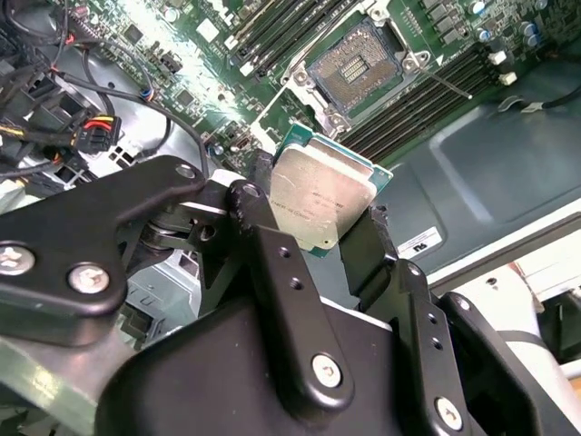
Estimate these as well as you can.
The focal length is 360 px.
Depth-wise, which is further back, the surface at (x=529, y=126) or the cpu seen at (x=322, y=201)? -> surface at (x=529, y=126)
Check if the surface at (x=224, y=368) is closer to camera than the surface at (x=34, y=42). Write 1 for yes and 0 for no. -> 1
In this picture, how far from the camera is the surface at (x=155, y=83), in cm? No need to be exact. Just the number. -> 29
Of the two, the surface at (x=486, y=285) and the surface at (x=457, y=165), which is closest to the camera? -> surface at (x=457, y=165)
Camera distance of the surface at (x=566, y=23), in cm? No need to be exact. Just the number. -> 26
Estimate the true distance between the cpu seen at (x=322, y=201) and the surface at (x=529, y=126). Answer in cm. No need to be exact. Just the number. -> 20
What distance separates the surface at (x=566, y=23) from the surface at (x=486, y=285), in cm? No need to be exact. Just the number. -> 26
